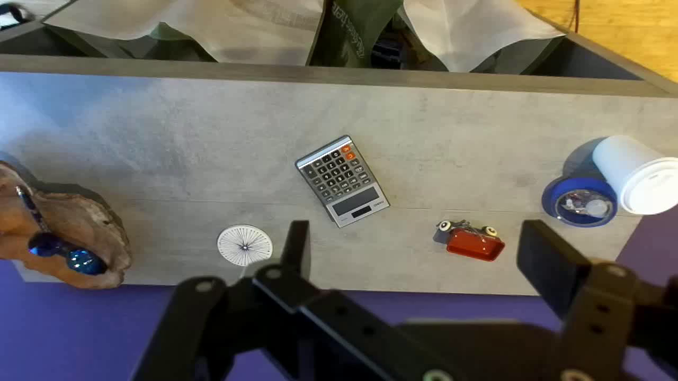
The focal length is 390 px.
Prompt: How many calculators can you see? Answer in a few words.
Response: Just one calculator

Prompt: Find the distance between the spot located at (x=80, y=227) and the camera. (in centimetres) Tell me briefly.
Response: About 70.5 cm from the camera.

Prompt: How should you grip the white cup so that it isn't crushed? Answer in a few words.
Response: Gently, around its sides

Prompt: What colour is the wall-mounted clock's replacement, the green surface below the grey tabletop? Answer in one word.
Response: Purple

